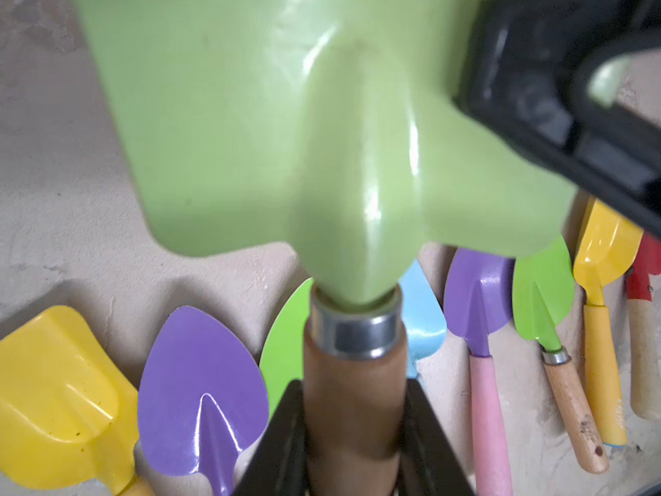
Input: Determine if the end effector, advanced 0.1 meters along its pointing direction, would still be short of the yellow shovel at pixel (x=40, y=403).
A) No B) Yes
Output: A)
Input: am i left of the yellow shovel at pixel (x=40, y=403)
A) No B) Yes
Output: A)
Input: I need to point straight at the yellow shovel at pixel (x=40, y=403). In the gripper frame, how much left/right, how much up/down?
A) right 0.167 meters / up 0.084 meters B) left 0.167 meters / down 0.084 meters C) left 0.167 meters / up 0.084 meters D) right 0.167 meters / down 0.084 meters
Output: B)
